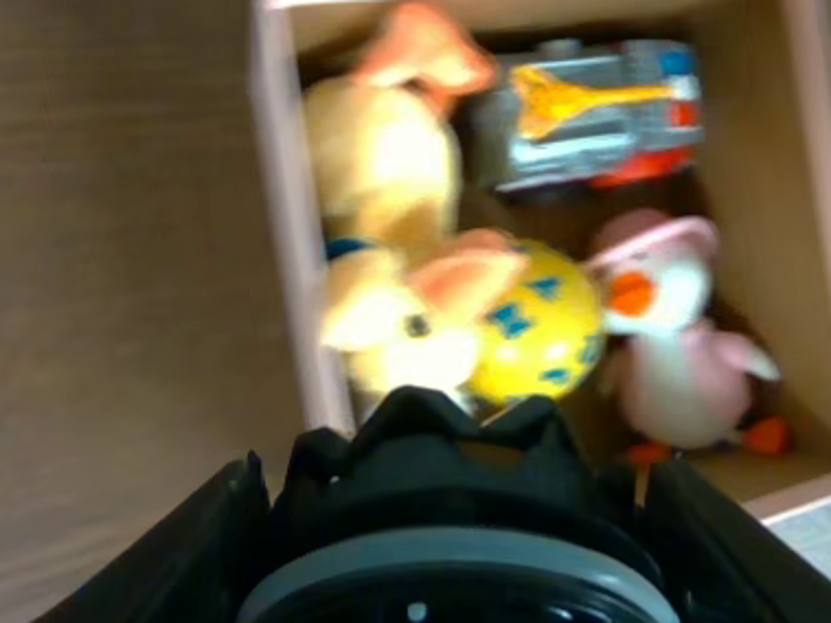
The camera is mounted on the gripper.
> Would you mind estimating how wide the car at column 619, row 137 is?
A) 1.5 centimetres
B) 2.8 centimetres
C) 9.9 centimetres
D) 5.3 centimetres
D) 5.3 centimetres
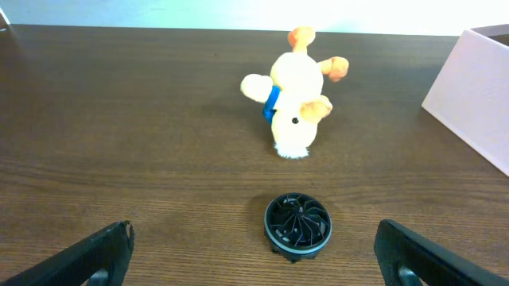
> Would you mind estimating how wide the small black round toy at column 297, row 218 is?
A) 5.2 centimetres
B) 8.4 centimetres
A) 5.2 centimetres
